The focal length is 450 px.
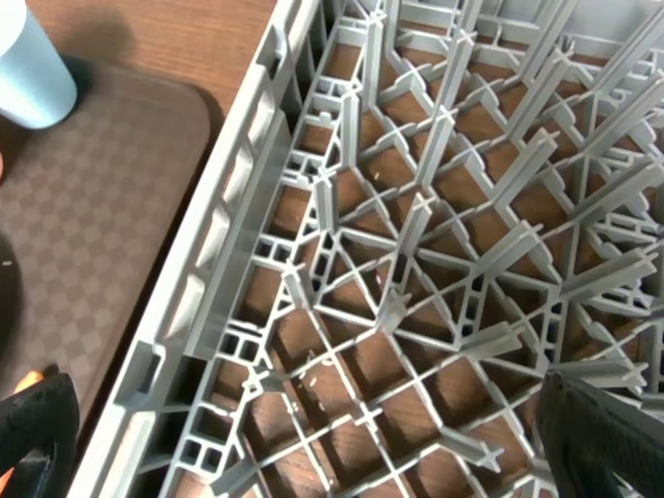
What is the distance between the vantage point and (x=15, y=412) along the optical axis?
74 millimetres

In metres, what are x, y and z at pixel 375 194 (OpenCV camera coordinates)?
(0.029, -0.037, 0.306)

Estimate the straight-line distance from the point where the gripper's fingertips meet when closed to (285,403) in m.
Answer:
0.196

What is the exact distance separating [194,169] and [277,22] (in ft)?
0.419

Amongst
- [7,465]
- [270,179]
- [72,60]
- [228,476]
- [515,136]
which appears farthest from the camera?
[72,60]

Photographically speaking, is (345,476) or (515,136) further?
(515,136)

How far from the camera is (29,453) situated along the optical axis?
7.6 cm

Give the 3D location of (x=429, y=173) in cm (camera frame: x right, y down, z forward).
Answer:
(6.4, -5.0, 29.9)

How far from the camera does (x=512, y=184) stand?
0.934ft

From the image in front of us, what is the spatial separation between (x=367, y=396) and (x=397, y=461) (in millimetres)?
40

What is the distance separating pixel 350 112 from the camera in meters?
0.265

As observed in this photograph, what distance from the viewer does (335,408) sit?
28.3 centimetres

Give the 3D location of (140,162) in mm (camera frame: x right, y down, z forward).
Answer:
(-148, -67, 339)

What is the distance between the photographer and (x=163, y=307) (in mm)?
207

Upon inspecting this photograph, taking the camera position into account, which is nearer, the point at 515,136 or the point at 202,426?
the point at 202,426

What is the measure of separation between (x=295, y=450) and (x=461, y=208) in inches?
7.59

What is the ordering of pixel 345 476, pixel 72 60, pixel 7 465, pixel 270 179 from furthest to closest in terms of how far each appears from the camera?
pixel 72 60, pixel 270 179, pixel 345 476, pixel 7 465

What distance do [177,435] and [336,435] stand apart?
0.098 m

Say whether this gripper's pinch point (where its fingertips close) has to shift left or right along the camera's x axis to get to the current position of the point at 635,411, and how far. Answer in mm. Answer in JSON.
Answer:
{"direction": "right", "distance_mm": 53}

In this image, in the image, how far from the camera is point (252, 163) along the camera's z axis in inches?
10.49

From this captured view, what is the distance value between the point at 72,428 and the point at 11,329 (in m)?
0.272

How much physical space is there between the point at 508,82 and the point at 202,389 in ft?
0.999

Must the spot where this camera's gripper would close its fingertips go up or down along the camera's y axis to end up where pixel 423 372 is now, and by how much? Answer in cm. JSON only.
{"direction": "down", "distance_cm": 4.0}

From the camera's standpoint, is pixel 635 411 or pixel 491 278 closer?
pixel 635 411

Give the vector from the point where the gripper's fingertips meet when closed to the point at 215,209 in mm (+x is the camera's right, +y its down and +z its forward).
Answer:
(-60, -56, 151)

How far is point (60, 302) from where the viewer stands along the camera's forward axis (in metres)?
0.306

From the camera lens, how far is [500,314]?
289 mm
